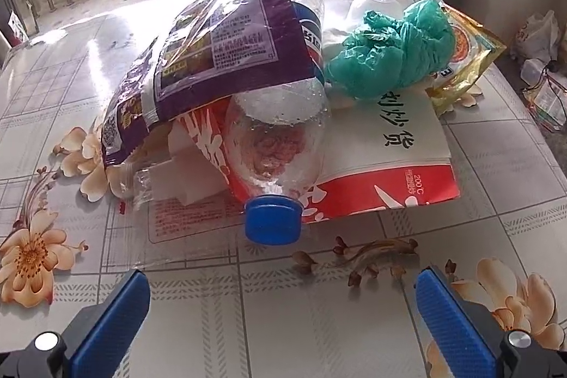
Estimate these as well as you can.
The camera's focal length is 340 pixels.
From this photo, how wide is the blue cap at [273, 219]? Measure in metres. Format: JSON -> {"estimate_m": 0.030}
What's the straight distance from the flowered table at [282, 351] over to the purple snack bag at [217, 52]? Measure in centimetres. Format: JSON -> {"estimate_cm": 17.5}
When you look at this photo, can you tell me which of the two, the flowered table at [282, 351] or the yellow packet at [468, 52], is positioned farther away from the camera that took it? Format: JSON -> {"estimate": "yellow packet"}
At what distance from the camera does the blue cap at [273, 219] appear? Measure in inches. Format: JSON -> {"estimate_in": 6.9}
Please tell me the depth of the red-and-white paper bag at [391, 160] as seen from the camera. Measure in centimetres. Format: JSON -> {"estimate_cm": 20.1}
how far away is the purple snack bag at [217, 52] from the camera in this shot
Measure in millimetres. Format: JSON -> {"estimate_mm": 182}
